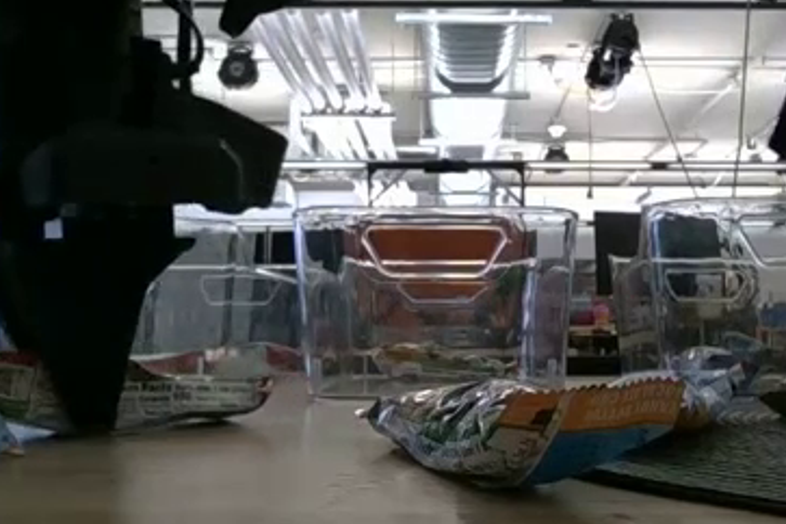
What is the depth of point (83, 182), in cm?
18.5
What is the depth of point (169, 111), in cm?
26.6
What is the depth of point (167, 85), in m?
0.269
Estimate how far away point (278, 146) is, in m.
0.301
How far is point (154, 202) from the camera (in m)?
0.197
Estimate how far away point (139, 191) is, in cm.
19.4
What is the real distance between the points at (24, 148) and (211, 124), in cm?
4.9
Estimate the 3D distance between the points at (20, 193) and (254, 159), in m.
0.111
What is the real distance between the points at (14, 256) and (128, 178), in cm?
6.0
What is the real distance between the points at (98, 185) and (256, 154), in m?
0.110
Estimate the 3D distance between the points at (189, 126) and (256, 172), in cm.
8.7
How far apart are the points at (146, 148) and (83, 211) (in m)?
0.045
